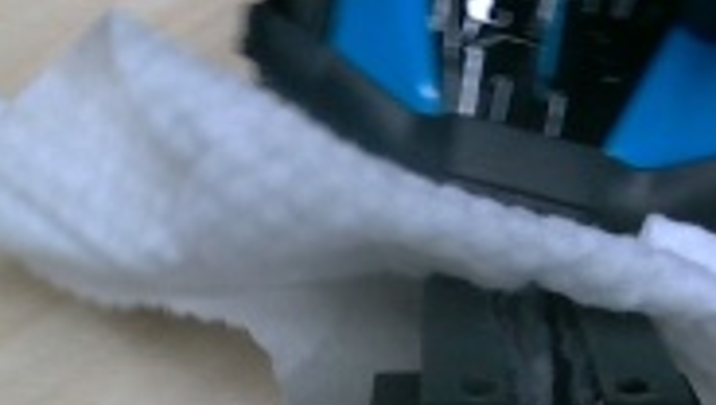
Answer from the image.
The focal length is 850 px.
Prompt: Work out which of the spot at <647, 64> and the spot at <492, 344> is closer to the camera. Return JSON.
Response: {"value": "spot at <492, 344>"}

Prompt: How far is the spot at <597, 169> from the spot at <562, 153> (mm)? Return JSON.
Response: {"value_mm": 4}

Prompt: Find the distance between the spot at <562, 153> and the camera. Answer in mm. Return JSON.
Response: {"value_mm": 95}

